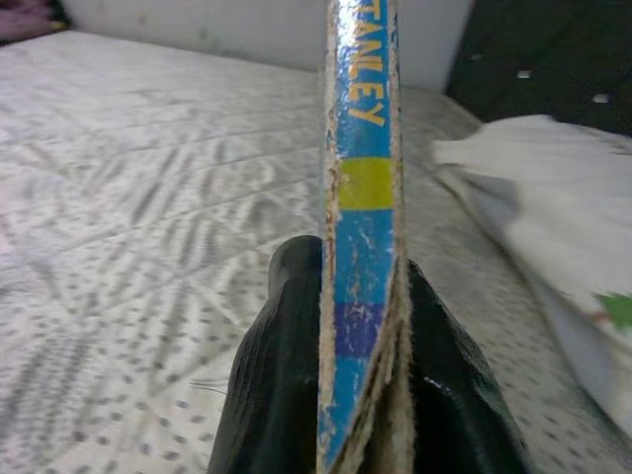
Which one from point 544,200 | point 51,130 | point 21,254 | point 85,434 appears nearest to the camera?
point 85,434

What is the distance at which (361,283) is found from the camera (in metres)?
0.060

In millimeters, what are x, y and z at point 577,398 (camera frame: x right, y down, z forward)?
(238, 151, 370)

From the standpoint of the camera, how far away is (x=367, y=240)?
6.0 centimetres

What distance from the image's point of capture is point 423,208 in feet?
2.105

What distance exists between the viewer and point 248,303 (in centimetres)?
39.0

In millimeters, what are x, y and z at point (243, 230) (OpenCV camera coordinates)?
(-92, -5, 493)

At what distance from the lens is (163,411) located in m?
0.286

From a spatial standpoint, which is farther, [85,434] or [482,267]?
[482,267]

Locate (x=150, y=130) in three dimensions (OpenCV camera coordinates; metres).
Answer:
(-0.291, -0.180, 0.696)

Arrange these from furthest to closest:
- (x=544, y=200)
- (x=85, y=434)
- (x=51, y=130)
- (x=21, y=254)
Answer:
(x=51, y=130) > (x=544, y=200) > (x=21, y=254) > (x=85, y=434)

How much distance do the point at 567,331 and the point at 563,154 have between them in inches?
9.95

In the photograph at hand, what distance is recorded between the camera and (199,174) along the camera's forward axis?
594 mm

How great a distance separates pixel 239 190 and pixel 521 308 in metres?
0.398

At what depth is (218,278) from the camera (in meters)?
0.411

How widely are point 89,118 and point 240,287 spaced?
0.502 metres

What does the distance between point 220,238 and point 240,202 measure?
9.0 cm

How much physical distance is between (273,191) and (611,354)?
0.440 m

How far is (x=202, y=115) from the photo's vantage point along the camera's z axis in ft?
2.653

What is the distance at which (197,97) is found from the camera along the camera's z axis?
2.959 ft

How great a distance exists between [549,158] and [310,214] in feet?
1.081

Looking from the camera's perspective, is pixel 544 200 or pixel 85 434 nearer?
pixel 85 434

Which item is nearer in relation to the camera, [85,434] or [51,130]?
[85,434]
